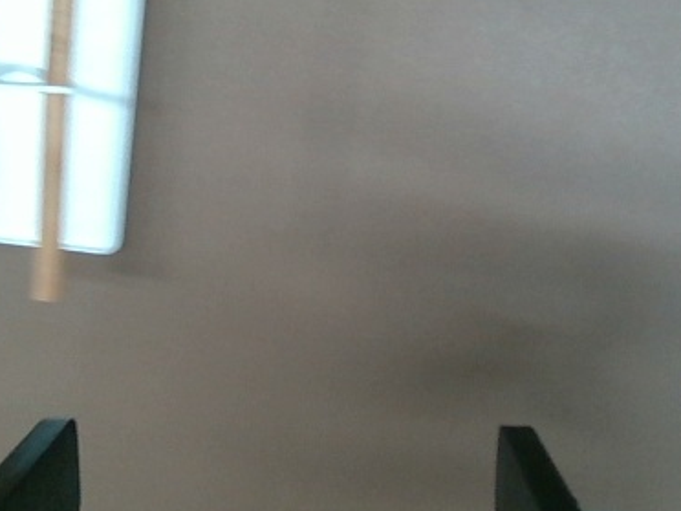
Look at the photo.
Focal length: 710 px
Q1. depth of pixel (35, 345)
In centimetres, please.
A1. It's about 51.3 centimetres away.

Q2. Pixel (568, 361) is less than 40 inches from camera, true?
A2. Yes.

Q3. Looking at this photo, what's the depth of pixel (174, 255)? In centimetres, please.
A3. Around 50.6 centimetres.

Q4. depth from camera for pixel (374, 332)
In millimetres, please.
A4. It's 547 millimetres away.

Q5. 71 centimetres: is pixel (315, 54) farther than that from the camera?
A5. No.

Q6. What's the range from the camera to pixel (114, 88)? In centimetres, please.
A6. 45.9 centimetres or so.

